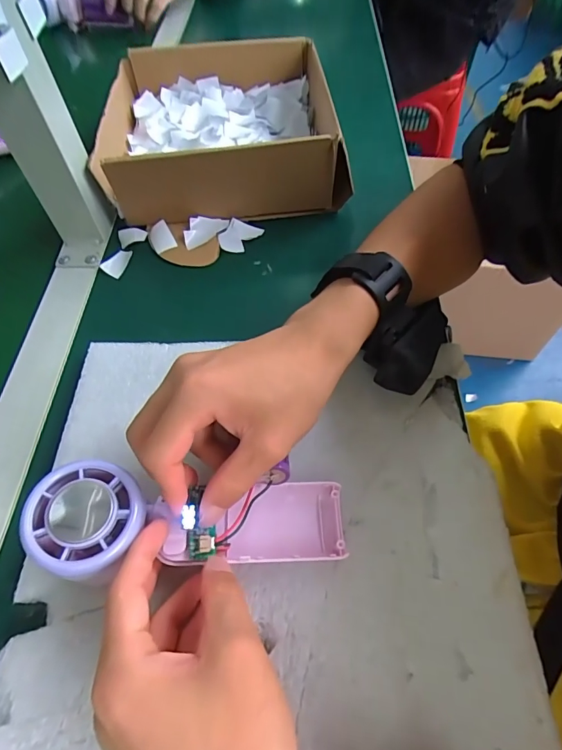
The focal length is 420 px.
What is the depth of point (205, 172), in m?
0.40
